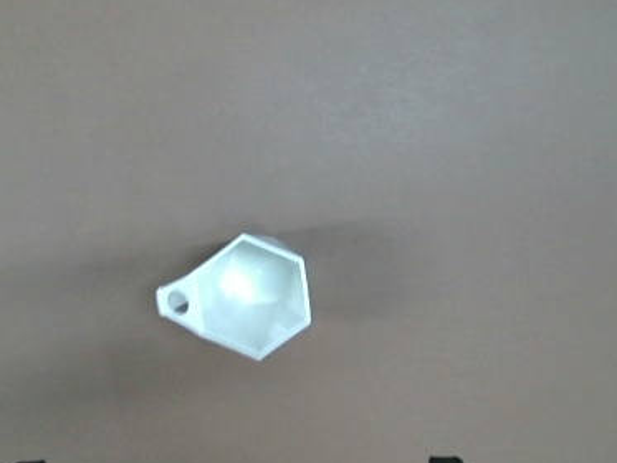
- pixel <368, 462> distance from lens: 21.5 inches
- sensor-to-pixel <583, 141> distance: 20.2 inches
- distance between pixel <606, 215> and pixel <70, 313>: 17.5 inches
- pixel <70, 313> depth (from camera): 20.5 inches
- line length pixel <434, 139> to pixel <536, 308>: 6.4 inches
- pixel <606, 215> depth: 20.6 inches
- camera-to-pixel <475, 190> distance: 20.4 inches
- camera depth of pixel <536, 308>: 21.0 inches
